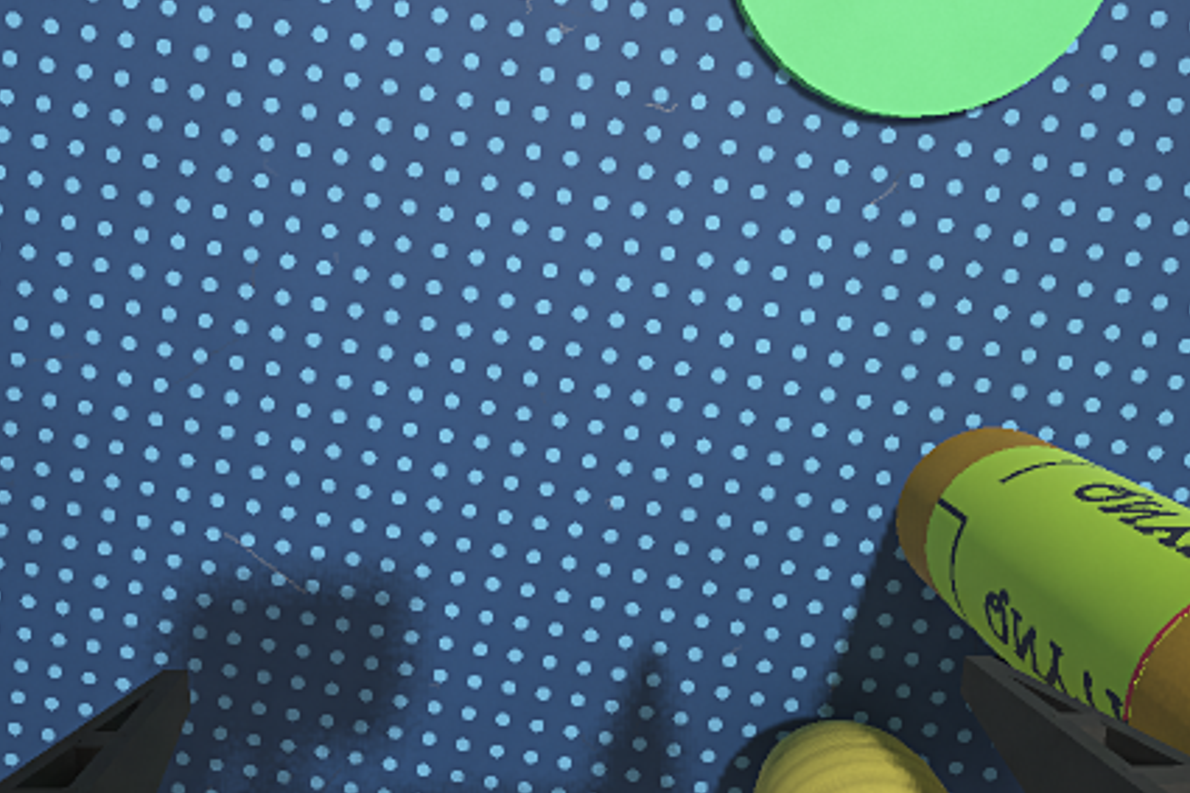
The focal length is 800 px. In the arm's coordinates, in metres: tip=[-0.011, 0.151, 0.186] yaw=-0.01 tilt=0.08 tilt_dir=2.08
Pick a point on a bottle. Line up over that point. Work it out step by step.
Bottle: pixel (1076, 578)
Spot straight below the gripper: (551, 433)
Gap right in the picture ~ 0.090 m
Gap up in the picture ~ -0.008 m
Picture right, in the arm's axes = (cos(yaw), sin(yaw)) = (cos(-0.01), sin(-0.01)) = (1.000, -0.010)
Picture up, in the arm's axes = (-sin(yaw), cos(yaw)) = (0.010, 1.000)
Move = gap right * picture right + gap up * picture up = 0.090 * (1.000, -0.010) + (-0.008) * (0.010, 1.000) = (0.090, -0.009) m
New position = tip + move = (-0.011, 0.151) + (0.090, -0.009) = (0.079, 0.142) m
Distance to move = sqrt(0.090**2 + (-0.009)**2) = 0.090 m
Already lined up (within 0.02 m)? 0.090 >= 0.02, so no
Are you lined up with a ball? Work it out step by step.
Ball: pixel (849, 785)
Spot straight below the gripper: (551, 433)
Gap right in the picture ~ 0.064 m
Gap up in the picture ~ -0.068 m
Picture right, in the arm's axes = (cos(yaw), sin(yaw)) = (cos(-0.01), sin(-0.01)) = (1.000, -0.010)
Picture up, in the arm's axes = (-sin(yaw), cos(yaw)) = (0.010, 1.000)
Move = gap right * picture right + gap up * picture up = 0.064 * (1.000, -0.010) + (-0.068) * (0.010, 1.000) = (0.063, -0.069) m
New position = tip + move = (-0.011, 0.151) + (0.063, -0.069) = (0.052, 0.082) m
Distance to move = sqrt(0.063**2 + (-0.069)**2) = 0.093 m
Lined up (within 0.02 m)? 0.093 >= 0.02, so no
